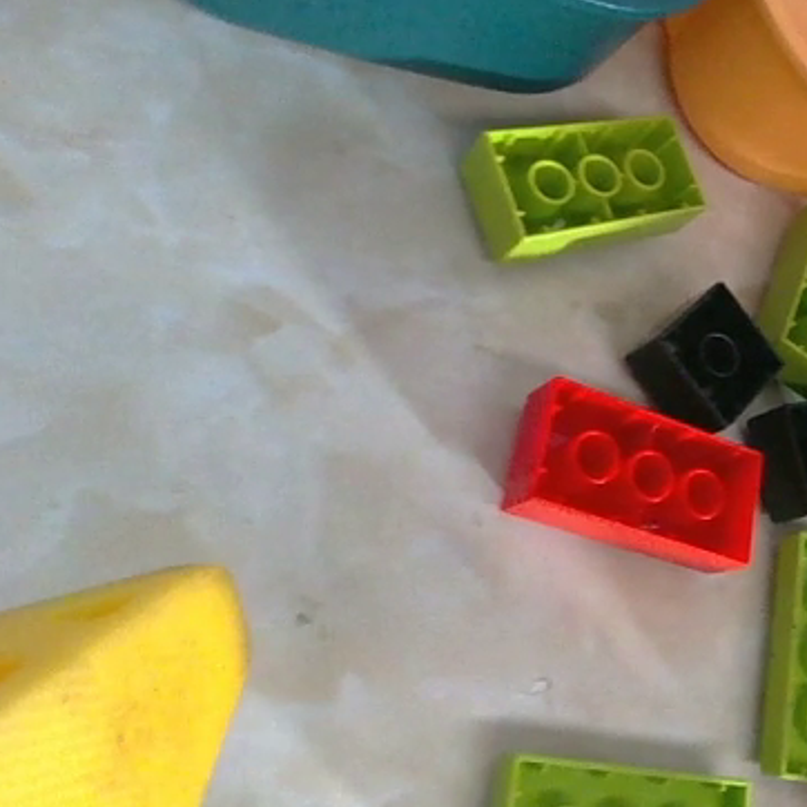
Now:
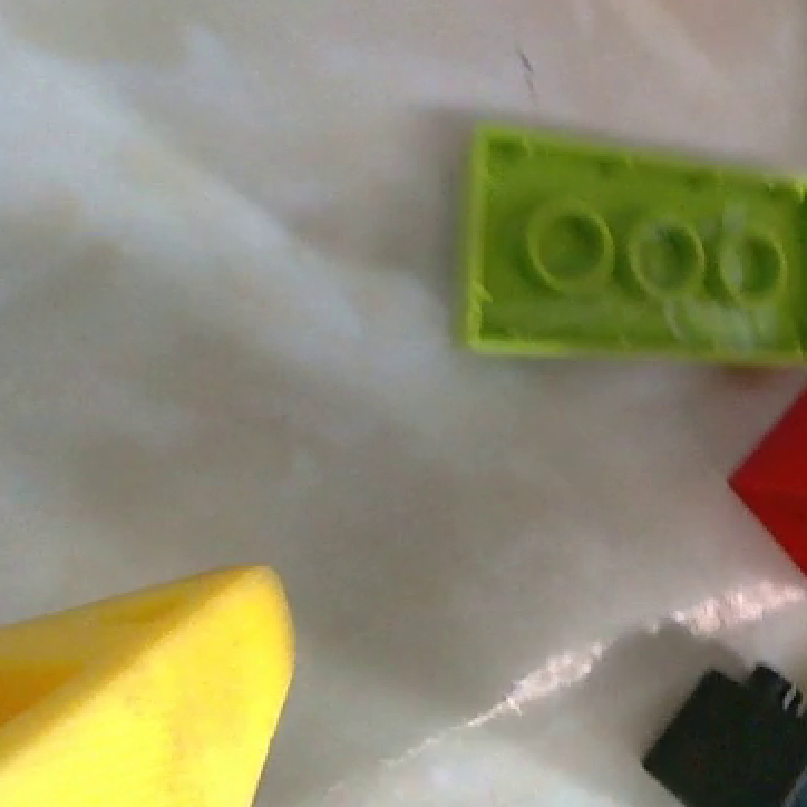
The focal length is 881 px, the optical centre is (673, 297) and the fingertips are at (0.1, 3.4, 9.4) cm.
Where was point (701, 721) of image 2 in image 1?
out of view
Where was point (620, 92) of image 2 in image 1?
[608, 699]
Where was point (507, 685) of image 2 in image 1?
out of view
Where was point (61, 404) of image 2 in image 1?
out of view
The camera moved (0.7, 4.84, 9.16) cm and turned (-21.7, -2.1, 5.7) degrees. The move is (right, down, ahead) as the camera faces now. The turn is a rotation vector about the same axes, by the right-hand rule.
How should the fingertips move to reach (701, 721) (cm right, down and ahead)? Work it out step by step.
Same point in image 1: out of view, so can't triangulate
Estimated depth: about 13.9 cm
Right of the camera = (x - centre x) * depth / focal length = (701 - 673) * 13.9 / 881 = 0.4 cm
Down from the camera = (y - centre y) * depth / focal length = (721 - 297) * 13.9 / 881 = 6.7 cm
From the fingertips = (right, down, depth) - fingertips = (0.4, 6.7, 13.9) - (0.1, 3.4, 9.4) = (0.3, 3.3, 4.5) cm
Between the fingers? no
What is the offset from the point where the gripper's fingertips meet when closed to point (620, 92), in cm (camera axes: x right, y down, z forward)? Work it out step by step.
Same point in image 1: (608, 699)
Lens distortion: small
With the camera's turn undone = (608, 699) rotated by (21.7, 2.1, -5.7) degrees = (666, 343)
Disparity in y = 343 - 92 = 251 px
Pixels from centre = 343 - 297 = 46 px
Depth = (focal length * move down - pixels from centre * move ahead) / disparity = (881 * 4.84 - 46 * 9.16) / 251 = (4264.04 - 421.36) / 251 = 3842.68 / 251 = 15.3 cm
Right of the camera = (x - centre x) * depth / focal length = (620 - 673) * 15.3 / 881 = -0.9 cm
Down from the camera = (y - centre y) * depth / focal length = (92 - 297) * 15.3 / 881 = -3.6 cm
From the fingertips = (right, down, depth) - fingertips = (-0.9, -3.6, 15.3) - (0.1, 3.4, 9.4) = (-1.0, -7.0, 5.9) cm
Between the fingers? no
